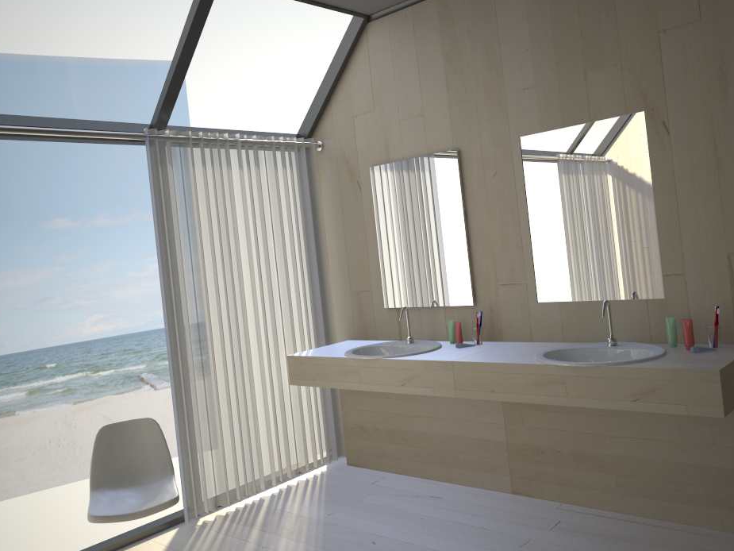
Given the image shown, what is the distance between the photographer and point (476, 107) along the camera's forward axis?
3.76 metres

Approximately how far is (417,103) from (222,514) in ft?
8.32

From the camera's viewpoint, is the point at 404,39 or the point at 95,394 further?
the point at 95,394

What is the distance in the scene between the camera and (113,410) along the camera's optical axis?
13497 millimetres

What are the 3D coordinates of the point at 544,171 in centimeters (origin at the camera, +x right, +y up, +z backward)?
(90, 53, -353)

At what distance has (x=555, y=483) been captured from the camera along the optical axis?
3524mm

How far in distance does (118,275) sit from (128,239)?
2.33 ft

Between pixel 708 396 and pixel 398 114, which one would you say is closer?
pixel 708 396

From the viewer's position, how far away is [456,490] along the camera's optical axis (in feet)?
12.7

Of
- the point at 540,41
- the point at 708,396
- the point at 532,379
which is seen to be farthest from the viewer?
the point at 540,41

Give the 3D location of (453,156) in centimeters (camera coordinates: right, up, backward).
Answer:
(48, 66, -386)

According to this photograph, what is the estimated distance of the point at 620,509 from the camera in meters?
3.31

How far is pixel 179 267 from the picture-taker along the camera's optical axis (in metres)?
3.78

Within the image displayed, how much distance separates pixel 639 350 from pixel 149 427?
2.27 meters

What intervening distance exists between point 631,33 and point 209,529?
3204 mm

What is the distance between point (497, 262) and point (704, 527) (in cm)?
155

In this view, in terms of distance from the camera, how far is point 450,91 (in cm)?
386

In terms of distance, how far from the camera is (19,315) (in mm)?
12683

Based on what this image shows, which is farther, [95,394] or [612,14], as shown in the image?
[95,394]

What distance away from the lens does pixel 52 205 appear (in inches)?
512

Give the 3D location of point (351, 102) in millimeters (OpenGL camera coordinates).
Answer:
(-94, 1084, -4367)

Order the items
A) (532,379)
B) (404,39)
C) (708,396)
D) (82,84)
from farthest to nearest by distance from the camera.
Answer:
(82,84) > (404,39) > (532,379) > (708,396)

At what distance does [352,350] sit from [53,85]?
1139 cm
